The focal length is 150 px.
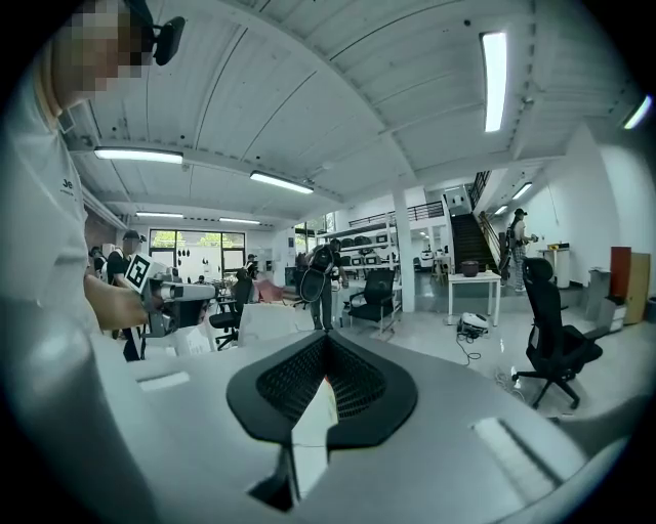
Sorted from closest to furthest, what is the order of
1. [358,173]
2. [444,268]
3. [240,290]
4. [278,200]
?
1. [240,290]
2. [358,173]
3. [278,200]
4. [444,268]

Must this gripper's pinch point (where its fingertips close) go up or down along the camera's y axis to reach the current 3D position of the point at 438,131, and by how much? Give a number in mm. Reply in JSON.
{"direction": "up", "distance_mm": 1857}

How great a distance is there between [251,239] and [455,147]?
6568 mm

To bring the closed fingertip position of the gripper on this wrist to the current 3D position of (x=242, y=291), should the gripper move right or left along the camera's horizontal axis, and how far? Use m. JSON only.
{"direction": "left", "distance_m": 1.278}

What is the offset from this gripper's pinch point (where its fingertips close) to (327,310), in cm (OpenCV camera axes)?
(-0.8, 82.3, 226.3)

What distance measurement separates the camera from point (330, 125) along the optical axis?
5.399ft

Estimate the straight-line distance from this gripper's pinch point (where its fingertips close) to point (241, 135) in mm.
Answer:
2514

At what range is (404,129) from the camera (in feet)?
5.461

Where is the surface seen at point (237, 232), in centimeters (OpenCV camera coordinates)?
(-352.6, -88.7, 543.5)

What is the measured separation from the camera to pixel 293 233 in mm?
6777

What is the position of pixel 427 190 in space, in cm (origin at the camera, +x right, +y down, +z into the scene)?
(555.9, -363.1, 737.7)

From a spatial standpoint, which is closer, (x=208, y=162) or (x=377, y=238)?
(x=208, y=162)

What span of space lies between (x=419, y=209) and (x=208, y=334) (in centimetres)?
959.5

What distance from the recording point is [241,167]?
209.8 cm

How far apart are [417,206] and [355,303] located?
724.5 cm

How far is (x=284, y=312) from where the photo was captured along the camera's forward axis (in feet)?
3.150

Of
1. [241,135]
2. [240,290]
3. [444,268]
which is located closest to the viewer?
[241,135]

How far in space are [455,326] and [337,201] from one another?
3.666 metres

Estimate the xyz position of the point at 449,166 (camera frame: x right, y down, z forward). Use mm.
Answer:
(2354, -1743, 2290)

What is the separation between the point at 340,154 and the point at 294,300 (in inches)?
153.67

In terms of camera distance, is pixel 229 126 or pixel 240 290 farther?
pixel 240 290

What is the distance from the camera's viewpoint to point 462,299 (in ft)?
7.446

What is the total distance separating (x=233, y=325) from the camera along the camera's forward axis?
1.816 meters

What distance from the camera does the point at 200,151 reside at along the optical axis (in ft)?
5.304

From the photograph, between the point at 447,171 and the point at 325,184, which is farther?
the point at 325,184

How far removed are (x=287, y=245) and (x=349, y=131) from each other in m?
5.414

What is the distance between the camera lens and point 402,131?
1.710 m
